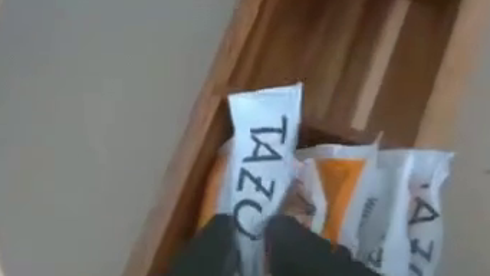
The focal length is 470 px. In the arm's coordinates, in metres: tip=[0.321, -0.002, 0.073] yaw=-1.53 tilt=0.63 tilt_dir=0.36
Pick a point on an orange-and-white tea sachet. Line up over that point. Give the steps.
Orange-and-white tea sachet: at (338, 191)
Where the gripper would land: (284, 249)
Offset right in the picture: about 0.019 m
Offset up in the picture: about 0.011 m
Picture right, in the arm's axes = (cos(yaw), sin(yaw)) = (cos(-1.53), sin(-1.53)) = (0.041, -0.999)
Picture up, in the arm's axes = (-sin(yaw), cos(yaw)) = (0.999, 0.041)
Move = offset right * picture right + offset up * picture up = 0.019 * (0.041, -0.999) + 0.011 * (0.999, 0.041) = (0.012, -0.019) m
New position = tip + move = (0.321, -0.002) + (0.012, -0.019) = (0.333, -0.021) m
Distance to move = sqrt(0.012^2 + (-0.019)^2) = 0.022 m
Lined up to begin with (within 0.02 m)? 0.022 >= 0.02, so no
